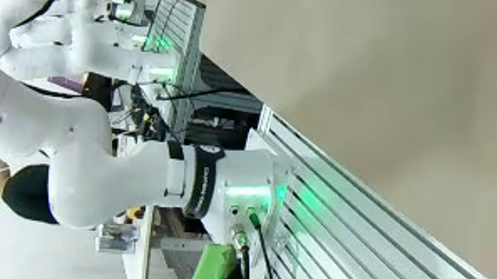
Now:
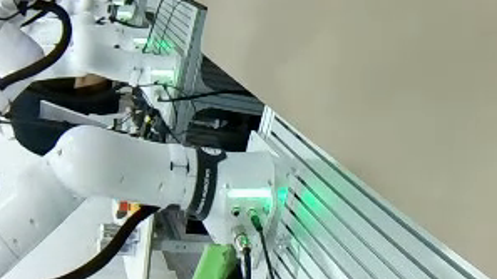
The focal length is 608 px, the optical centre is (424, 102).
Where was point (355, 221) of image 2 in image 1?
[354, 220]
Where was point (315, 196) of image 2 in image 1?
[314, 194]
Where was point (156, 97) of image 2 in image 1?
[155, 95]
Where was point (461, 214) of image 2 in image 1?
[459, 214]
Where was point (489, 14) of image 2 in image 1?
[488, 13]
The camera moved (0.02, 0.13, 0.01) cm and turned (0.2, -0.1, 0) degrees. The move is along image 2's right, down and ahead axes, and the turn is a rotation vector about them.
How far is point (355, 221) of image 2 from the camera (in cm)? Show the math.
Same point in image 1: (354, 220)
Lens distortion: small
With the camera's turn undone = (354, 220) rotated by (-0.2, 0.1, 0) degrees = (355, 222)
Shift in y = 222 − 221 = 1 px, too small to triangulate
Depth ≈ 82.9 cm
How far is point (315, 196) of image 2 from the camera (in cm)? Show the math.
Same point in image 1: (314, 194)
Lens distortion: small
With the camera's turn undone = (314, 194) rotated by (-0.2, 0.1, 0) degrees = (315, 196)
Shift in x = 315 − 315 = 0 px, too small to triangulate
Depth ≈ 93.9 cm
